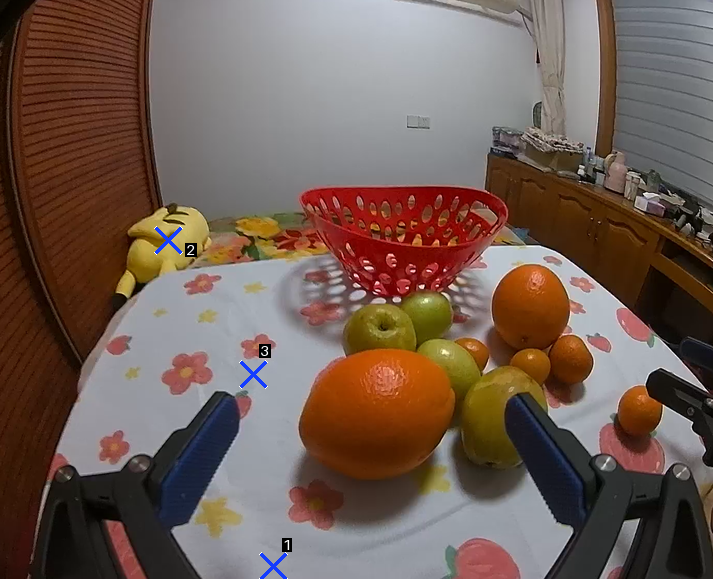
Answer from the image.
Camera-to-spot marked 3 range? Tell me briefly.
Roughly 0.264 meters from the viewpoint.
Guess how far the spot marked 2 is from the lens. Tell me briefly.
I'd estimate 0.876 meters.
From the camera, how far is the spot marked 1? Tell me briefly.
About 0.125 meters from the camera.
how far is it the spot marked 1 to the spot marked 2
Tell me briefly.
Straight line: 0.985 meters.
